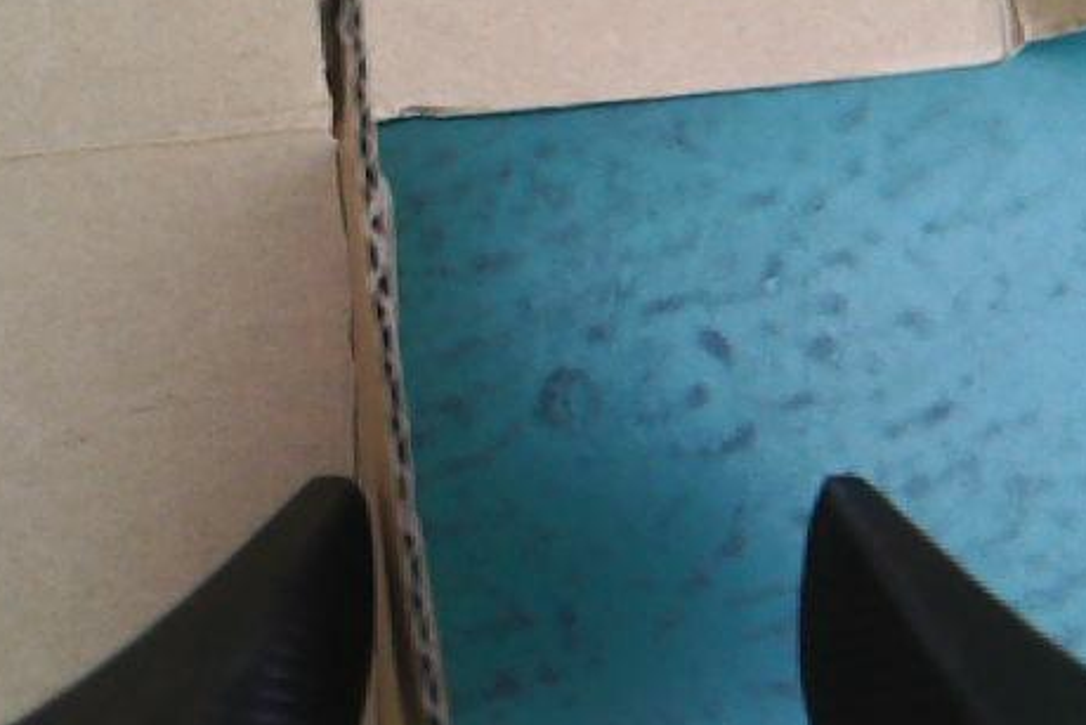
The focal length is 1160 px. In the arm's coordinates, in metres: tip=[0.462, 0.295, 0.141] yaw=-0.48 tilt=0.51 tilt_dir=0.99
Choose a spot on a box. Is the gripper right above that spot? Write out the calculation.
Box: pixel (107, 220)
Where the gripper would land: (555, 518)
Gap right in the image ≈ -0.070 m
Gap up in the image ≈ 0.044 m
Image right, in the arm's axes = (cos(yaw), sin(yaw)) = (cos(-0.48), sin(-0.48)) = (0.887, -0.462)
Image up, in the arm's axes = (-sin(yaw), cos(yaw)) = (0.462, 0.887)
Move = gap right × image right + gap up × image up = -0.070 × (0.887, -0.462) + 0.044 × (0.462, 0.887) = (-0.042, 0.071) m
New position = tip + move = (0.462, 0.295) + (-0.042, 0.071) = (0.420, 0.366) m
Distance to move = √((-0.042)² + 0.071²) = 0.082 m
Lined up (within 0.02 m)? 0.082 ≥ 0.02, so no
